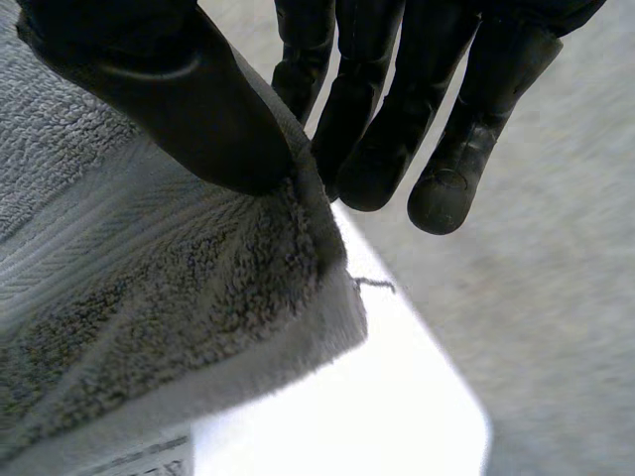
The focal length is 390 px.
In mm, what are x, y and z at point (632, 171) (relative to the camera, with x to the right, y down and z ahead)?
(431, -86, 524)

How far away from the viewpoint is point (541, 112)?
0.565m

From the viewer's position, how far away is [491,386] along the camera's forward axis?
69.2 centimetres

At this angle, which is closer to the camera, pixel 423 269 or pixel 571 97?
pixel 571 97

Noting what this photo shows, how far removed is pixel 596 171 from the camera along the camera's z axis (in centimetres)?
54.6

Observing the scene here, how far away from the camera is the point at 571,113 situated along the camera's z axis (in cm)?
54.5

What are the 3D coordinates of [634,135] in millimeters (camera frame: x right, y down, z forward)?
(427, -133, 515)

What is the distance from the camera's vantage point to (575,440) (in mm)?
638

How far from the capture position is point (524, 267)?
623 mm

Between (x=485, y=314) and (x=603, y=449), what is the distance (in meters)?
0.270

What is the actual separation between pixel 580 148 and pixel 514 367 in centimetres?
37.0

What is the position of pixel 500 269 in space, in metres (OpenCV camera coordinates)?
(0.308, 0.057, 0.643)

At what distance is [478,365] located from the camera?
69.6 centimetres

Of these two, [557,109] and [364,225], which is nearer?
[557,109]

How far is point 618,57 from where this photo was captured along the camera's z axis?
1.661ft

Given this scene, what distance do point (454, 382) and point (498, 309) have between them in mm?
152

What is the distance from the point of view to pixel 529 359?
649 millimetres

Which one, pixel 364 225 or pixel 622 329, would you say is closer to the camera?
pixel 622 329

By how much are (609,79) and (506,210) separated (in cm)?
21.6

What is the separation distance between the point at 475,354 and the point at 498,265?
0.173 meters

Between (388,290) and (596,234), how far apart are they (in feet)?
1.076
